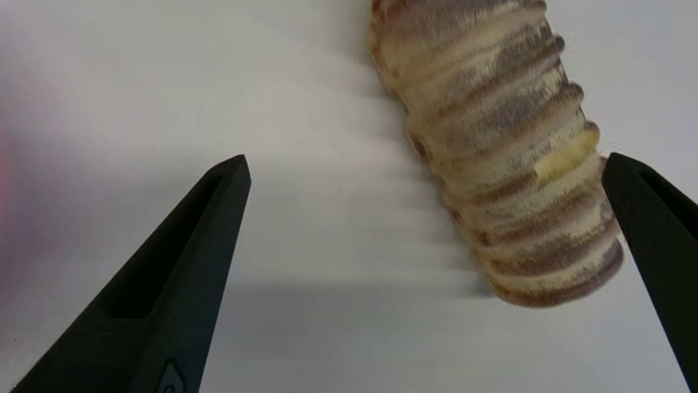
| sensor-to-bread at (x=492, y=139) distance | 16 cm |
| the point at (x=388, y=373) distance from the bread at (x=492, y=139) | 10 cm |
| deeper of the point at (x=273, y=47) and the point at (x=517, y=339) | The point at (x=517, y=339) |
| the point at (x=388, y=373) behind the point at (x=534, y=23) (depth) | 3 cm |
